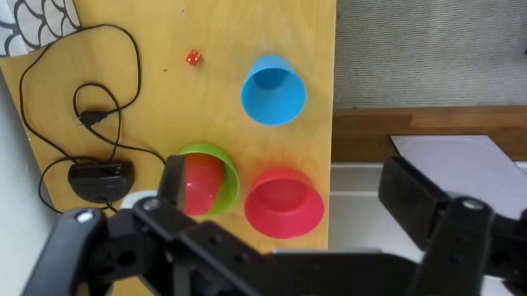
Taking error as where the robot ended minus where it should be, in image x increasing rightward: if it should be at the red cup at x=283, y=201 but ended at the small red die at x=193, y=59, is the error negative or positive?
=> negative
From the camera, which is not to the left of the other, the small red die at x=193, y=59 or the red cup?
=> the red cup
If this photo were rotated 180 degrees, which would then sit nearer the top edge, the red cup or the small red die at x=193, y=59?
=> the red cup
